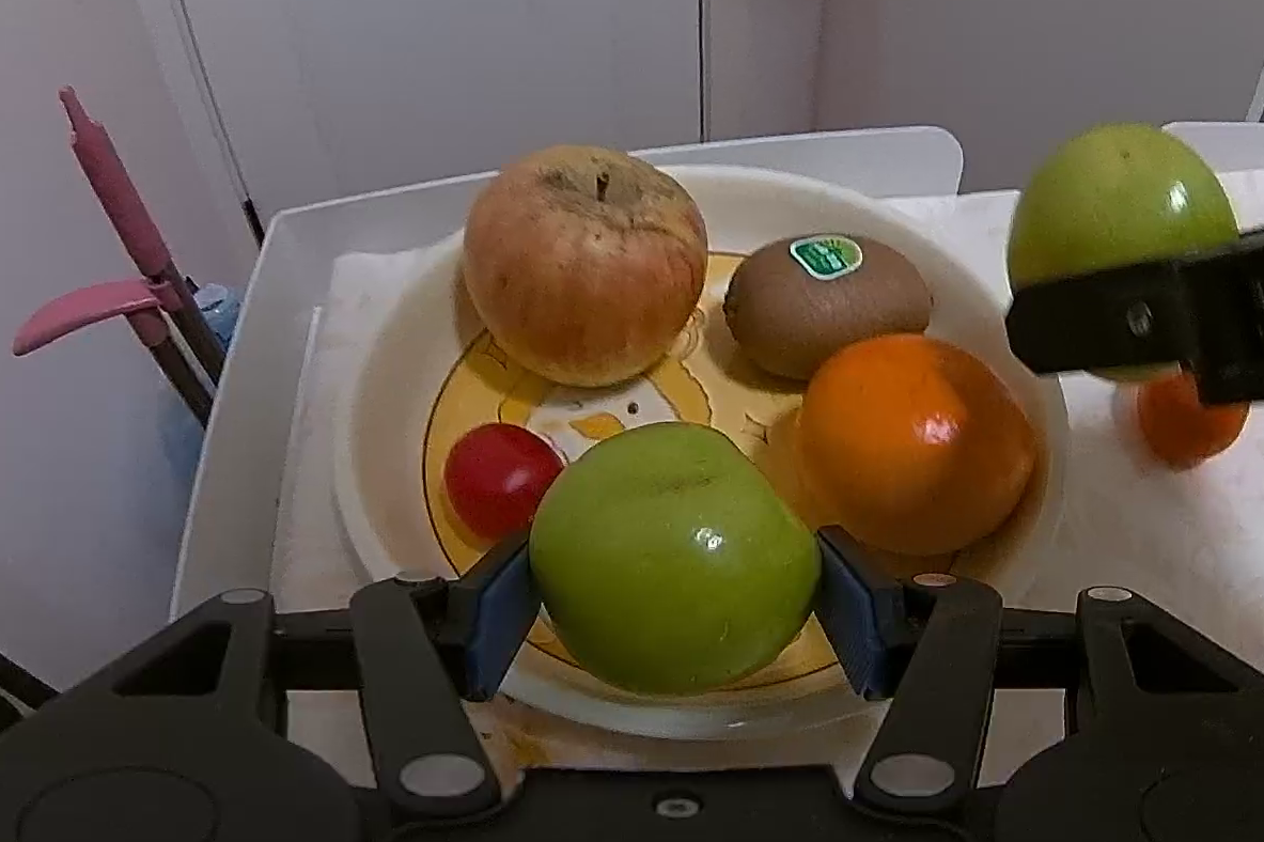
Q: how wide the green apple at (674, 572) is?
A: 4.3 centimeters.
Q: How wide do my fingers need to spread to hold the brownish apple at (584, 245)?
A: 6.7 centimeters.
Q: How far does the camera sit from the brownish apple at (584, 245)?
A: 19.9 centimeters.
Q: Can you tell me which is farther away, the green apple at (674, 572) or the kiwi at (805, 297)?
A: The kiwi.
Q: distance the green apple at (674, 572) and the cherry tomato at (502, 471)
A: 8.6 centimeters.
